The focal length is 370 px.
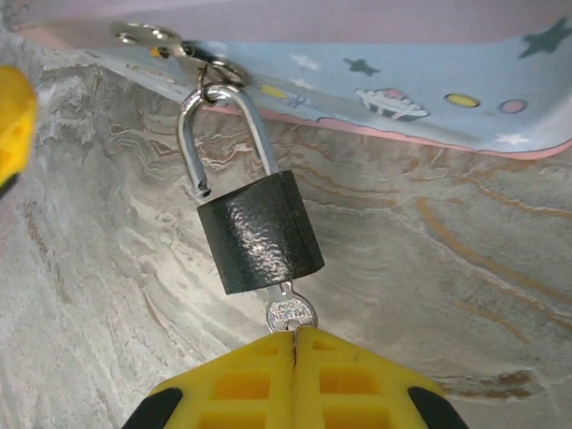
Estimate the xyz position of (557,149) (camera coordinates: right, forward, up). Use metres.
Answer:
(0.065, 0.085, 0.016)

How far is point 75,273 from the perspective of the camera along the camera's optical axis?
222 millimetres

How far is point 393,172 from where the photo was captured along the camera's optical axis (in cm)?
11.0

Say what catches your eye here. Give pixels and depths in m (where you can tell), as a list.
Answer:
- pale-blue cartoon tin [412, 89]
- padlock [260, 231]: 0.088 m
- key [292, 313]: 0.099 m

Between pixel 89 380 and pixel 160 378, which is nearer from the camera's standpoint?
pixel 160 378

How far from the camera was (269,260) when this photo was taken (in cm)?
8.7

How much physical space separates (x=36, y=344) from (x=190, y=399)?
23.4cm

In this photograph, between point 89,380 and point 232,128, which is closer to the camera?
point 232,128

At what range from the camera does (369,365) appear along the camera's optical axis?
7.1cm

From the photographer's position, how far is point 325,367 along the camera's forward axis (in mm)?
72

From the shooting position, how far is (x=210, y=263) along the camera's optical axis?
0.152 meters

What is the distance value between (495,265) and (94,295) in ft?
0.648

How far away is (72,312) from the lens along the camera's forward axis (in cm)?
21.5

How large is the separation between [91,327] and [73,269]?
4.3cm

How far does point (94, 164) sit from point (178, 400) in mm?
206

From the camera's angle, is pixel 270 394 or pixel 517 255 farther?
pixel 517 255

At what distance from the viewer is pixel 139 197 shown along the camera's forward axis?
0.192 meters

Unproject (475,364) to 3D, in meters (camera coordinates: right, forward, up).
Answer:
(0.047, 0.089, -0.037)
